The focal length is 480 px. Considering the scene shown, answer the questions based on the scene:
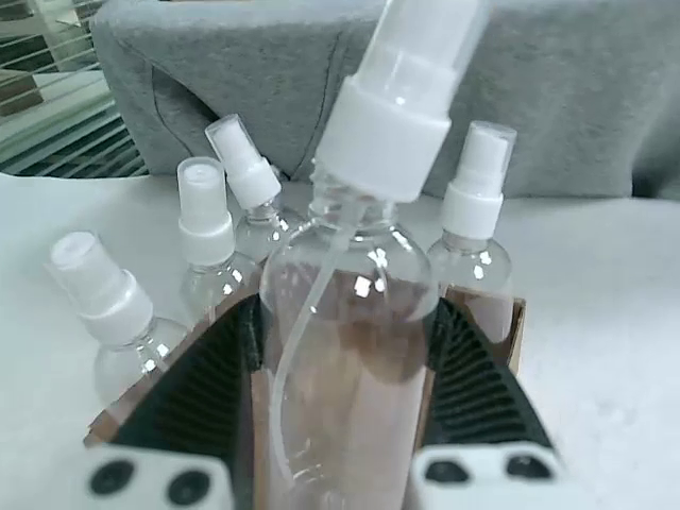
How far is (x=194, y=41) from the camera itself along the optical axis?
0.966ft

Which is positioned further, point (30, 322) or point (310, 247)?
point (30, 322)

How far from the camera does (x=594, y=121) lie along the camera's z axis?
10.93 inches

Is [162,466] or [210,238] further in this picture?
[210,238]

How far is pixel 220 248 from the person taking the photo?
204 millimetres

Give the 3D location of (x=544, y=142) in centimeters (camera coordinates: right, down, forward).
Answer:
(12.1, -7.0, 29.9)

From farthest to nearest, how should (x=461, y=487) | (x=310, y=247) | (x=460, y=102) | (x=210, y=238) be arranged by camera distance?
(x=460, y=102), (x=210, y=238), (x=310, y=247), (x=461, y=487)

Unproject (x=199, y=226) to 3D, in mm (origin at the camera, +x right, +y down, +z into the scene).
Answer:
(-60, -11, 191)

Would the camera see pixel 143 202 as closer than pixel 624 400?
No

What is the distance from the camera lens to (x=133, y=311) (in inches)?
6.71

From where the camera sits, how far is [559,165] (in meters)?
0.32

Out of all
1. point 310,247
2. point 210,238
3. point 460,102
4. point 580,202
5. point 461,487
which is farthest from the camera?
point 580,202

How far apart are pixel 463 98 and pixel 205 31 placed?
0.521 feet

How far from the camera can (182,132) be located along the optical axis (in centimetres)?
38.0

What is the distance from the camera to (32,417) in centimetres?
29.2

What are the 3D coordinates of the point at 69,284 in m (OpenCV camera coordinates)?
(-0.089, 0.009, 0.152)

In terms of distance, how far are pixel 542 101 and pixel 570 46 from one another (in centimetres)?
3.4

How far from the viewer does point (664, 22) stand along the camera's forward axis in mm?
226

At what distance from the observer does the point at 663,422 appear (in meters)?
0.24

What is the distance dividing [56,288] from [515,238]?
0.38 m

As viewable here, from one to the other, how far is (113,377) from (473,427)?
146 mm

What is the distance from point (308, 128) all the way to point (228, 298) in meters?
0.16
